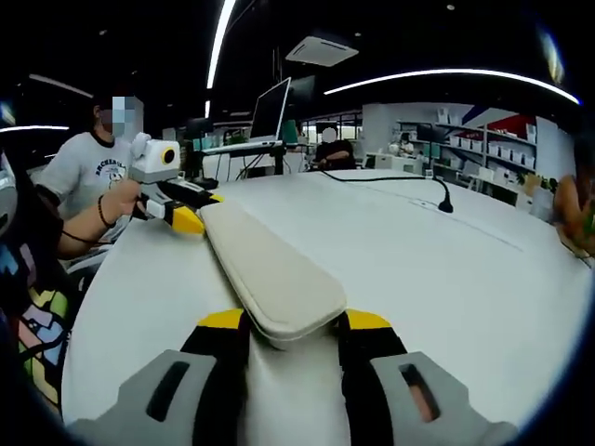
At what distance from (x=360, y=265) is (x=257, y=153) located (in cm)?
60.8

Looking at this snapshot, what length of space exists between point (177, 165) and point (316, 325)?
1.021 feet

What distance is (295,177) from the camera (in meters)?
0.642

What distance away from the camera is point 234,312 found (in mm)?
95

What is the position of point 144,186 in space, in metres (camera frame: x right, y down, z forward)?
(-0.224, -0.053, 0.224)

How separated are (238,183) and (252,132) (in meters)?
0.398

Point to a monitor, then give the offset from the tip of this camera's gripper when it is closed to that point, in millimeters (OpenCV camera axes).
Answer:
(270,111), offset (-109, -478, 536)

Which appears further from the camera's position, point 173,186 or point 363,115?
point 363,115

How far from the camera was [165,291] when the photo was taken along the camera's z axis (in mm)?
136

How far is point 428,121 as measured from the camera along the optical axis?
3545 millimetres

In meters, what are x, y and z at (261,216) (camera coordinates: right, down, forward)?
(-0.053, -0.009, 0.306)

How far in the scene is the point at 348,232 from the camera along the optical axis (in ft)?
0.805

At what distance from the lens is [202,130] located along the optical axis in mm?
3241

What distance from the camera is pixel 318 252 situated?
204 millimetres

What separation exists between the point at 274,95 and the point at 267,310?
767 mm

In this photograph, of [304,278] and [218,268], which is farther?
[218,268]

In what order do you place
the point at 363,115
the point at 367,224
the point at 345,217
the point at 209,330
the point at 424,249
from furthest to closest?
the point at 363,115
the point at 345,217
the point at 367,224
the point at 424,249
the point at 209,330

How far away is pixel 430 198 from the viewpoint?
16.62 inches
